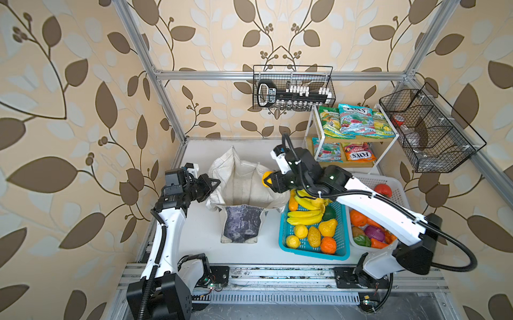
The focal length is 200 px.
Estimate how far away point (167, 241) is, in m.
0.459
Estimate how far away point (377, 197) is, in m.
0.449
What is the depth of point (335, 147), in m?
0.936
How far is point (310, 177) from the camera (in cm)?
51.8
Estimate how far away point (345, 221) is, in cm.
79.5
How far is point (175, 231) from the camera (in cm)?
48.7
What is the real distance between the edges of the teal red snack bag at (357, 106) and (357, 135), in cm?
14.6
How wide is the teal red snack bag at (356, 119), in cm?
13.3
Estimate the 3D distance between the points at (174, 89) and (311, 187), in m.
0.883
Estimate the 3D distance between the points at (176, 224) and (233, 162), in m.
0.393
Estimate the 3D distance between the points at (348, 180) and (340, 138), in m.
0.321
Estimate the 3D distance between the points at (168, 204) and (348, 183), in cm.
48.8
